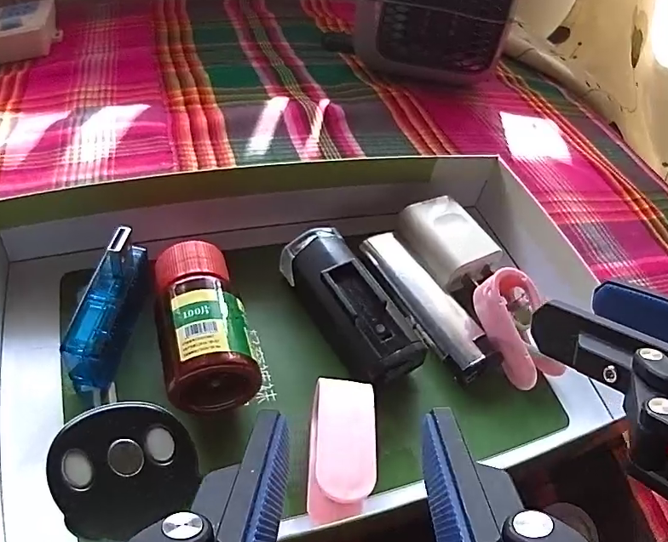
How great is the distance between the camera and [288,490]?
0.524 ft

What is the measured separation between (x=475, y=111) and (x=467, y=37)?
0.06 metres

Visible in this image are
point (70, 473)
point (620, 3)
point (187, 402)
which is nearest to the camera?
point (70, 473)

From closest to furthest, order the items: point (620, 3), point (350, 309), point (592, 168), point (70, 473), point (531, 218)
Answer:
1. point (70, 473)
2. point (350, 309)
3. point (531, 218)
4. point (592, 168)
5. point (620, 3)

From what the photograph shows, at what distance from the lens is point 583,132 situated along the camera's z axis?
39.3 centimetres

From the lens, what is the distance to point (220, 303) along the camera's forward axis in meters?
0.17

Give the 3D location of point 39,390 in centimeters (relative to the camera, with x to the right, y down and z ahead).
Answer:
(-10.6, 4.2, 16.5)

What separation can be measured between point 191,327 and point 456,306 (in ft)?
0.36

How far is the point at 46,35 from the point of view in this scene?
0.33 m

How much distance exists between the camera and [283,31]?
41.8 centimetres

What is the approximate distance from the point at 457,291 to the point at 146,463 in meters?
0.15

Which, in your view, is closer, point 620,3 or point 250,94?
point 250,94

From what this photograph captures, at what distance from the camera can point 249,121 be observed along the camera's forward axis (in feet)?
0.98

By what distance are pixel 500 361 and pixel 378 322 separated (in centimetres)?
5.6

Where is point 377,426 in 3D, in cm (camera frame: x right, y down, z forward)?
(1.5, 5.6, 18.3)

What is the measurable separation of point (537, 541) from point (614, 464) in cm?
14.7

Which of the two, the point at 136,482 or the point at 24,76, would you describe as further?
the point at 24,76

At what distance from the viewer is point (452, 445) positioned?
0.334ft

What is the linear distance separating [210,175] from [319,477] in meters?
0.13

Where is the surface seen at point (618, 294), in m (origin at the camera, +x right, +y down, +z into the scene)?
(0.102, 0.008, 0.169)

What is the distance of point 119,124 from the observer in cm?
27.8

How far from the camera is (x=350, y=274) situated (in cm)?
20.0

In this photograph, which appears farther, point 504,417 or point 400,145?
point 400,145
